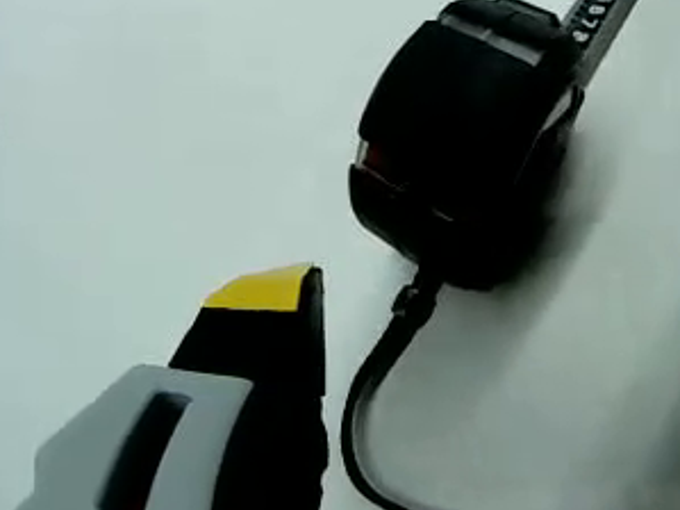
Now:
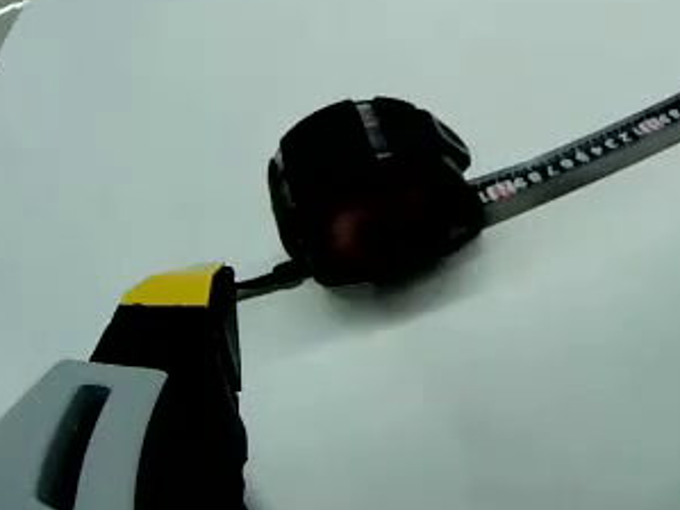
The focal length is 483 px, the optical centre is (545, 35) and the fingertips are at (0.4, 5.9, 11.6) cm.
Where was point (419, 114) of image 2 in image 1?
[504, 4]
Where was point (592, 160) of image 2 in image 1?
out of view
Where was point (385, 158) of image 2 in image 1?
[538, 61]
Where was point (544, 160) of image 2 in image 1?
[573, 15]
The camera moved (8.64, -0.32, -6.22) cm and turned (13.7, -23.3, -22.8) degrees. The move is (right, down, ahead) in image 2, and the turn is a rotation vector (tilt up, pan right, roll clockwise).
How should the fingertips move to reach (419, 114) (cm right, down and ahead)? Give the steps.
Same point in image 1: (504, 4)
Lens distortion: small
Corrected for the turn = (504, 4) rotated by (-13.7, 23.3, 22.8) degrees = (695, 147)
Disparity in x = 695 - 419 = 276 px
Pixels from centre = 695 - 545 = 150 px
Depth = (focal length * move right - pixels from centre * move ahead) / disparity = (483 * 8.64 - 150 * (-6.22)) / 276 = (4173.12 - (-933)) / 276 = 5106.12 / 276 = 18.5 cm
Right of the camera: about -5.0 cm
Down from the camera: about 3.1 cm
From the fingertips = (right, down, depth) - fingertips = (-5.0, 3.1, 18.5) - (0.4, 5.9, 11.6) = (-5.4, -2.8, 6.9) cm
Between the fingers? no
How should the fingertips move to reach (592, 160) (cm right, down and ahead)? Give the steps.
Same point in image 1: out of view, so can't triangulate
Depth by eye: about 25.4 cm
Right of the camera = (x - centre x) * depth / focal length = (592 - 545) * 25.4 / 483 = 2.5 cm
Down from the camera = (y - centre y) * depth / focal length = (160 - 35) * 25.4 / 483 = 6.6 cm
From the fingertips = (right, down, depth) - fingertips = (2.5, 6.6, 25.4) - (0.4, 5.9, 11.6) = (2.1, 0.7, 13.8) cm
Between the fingers? no
